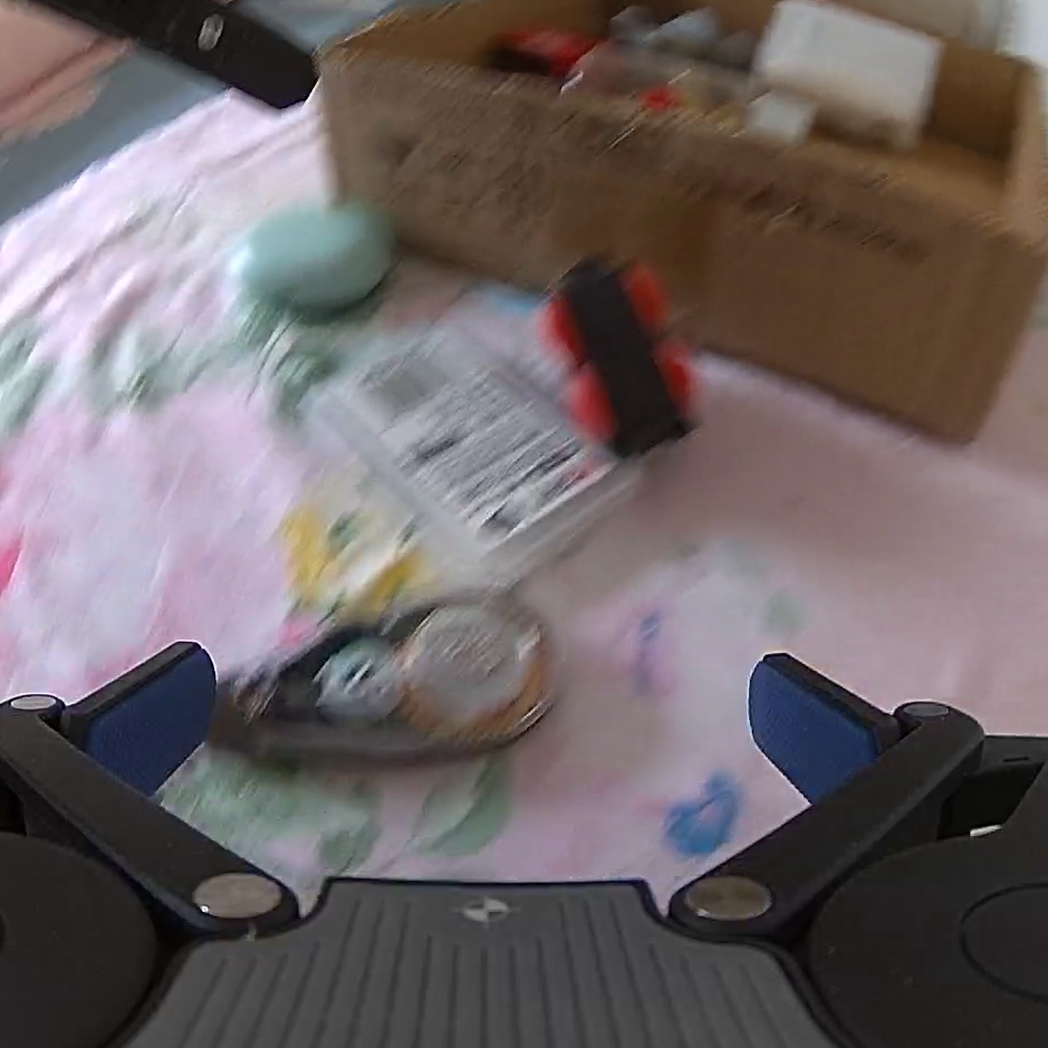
Quick check: width of the black-and-red toy car at x=622, y=357 (centimetres)? Tell me briefly.
Answer: Around 3 cm across.
Compute the real length of the black-and-red toy car at x=622, y=357. Use centimetres. Answer in a sentence.
Answer: It's 5 cm long.
Range to the black-and-red toy car at x=622, y=357 (centimetres)? Tell me briefly.
Answer: About 20 cm from the camera.
I want the one farther from the camera, the smeared round tin at x=467, y=670 or the pink floral bedsheet at x=905, y=545. Tell me briefly.
Answer: Farther: the pink floral bedsheet
